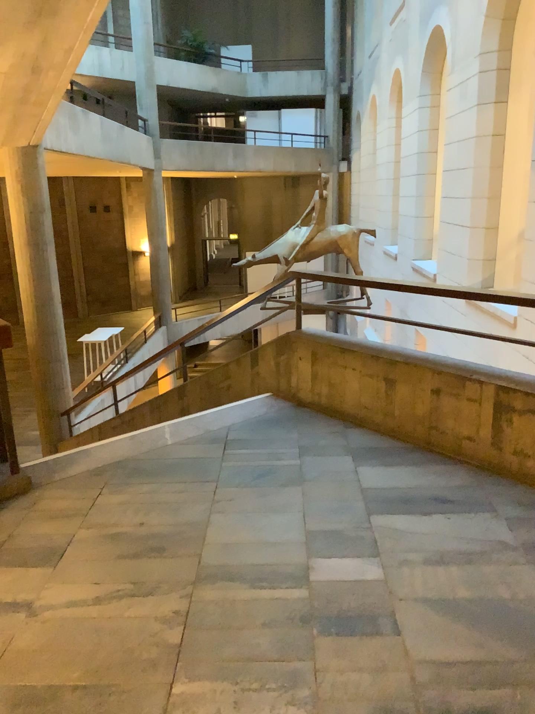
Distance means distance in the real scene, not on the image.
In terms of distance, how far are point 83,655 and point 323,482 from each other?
1489 mm

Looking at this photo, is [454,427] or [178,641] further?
[454,427]

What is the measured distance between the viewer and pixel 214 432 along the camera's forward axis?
12.5 ft

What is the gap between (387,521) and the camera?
2.73m

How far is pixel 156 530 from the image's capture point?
2715 mm

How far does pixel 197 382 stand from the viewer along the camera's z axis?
4.93 meters

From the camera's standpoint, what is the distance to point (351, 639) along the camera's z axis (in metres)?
2.02

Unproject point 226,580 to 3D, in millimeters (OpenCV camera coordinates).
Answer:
(-162, 917, 2354)

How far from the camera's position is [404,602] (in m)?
2.19

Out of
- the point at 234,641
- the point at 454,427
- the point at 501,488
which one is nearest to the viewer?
the point at 234,641

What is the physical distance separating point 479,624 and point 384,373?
1.84 m

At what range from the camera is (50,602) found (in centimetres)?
225

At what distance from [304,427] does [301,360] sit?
1.86 feet

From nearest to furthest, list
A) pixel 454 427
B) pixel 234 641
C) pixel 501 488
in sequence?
pixel 234 641, pixel 501 488, pixel 454 427

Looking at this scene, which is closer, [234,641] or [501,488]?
[234,641]

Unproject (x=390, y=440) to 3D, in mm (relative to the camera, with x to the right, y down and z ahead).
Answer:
(768, 567, 3672)

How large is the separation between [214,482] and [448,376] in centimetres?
142

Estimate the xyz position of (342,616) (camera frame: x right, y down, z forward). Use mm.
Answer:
(275, 961, 2131)

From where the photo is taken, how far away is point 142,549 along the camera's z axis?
2.57m

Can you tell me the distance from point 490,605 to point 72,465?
2.29 meters

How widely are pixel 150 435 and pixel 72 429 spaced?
1.83ft

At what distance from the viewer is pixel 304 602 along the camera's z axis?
2.21 metres
